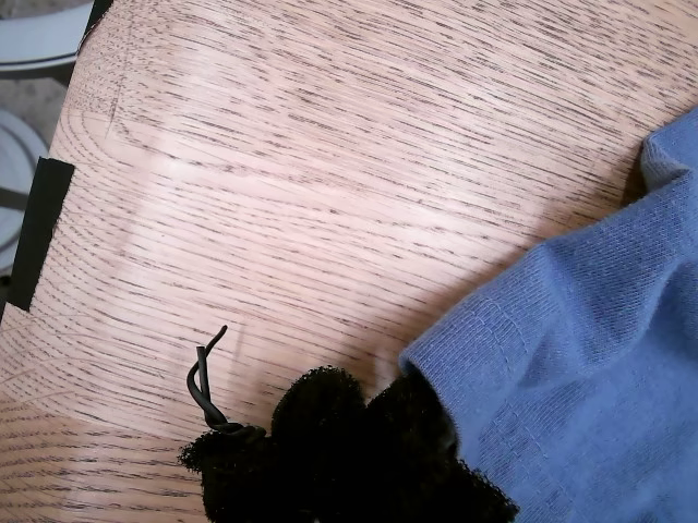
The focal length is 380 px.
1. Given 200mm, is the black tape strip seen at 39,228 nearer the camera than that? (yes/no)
yes
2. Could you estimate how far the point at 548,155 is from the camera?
about 95mm
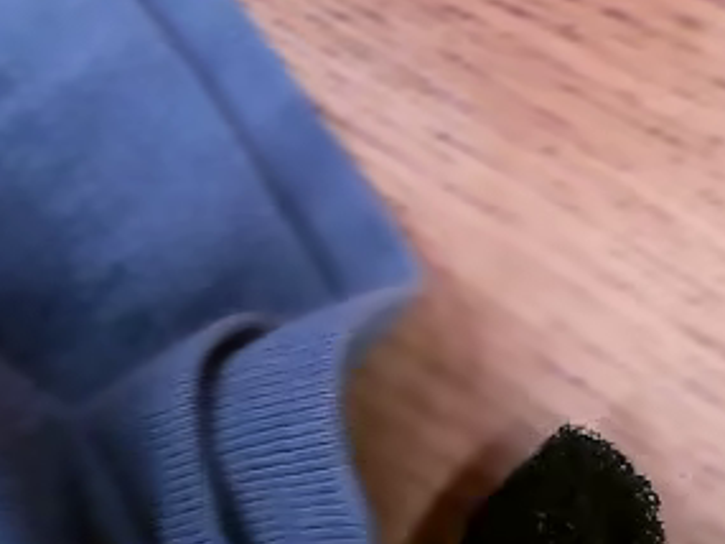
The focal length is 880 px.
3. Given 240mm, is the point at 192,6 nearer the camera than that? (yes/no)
yes
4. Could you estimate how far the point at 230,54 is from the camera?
about 99mm
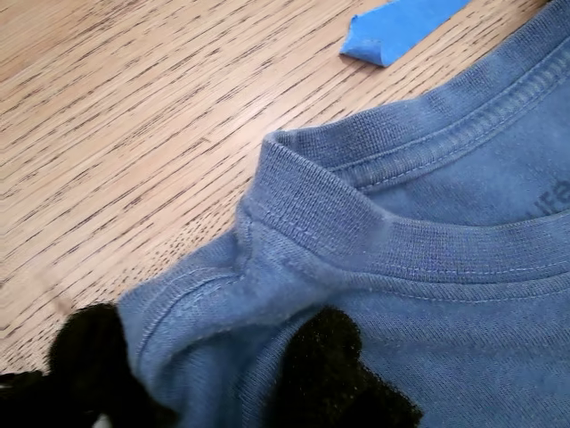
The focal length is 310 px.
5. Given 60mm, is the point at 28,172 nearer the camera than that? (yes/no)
no
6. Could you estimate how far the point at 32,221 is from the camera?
about 78mm
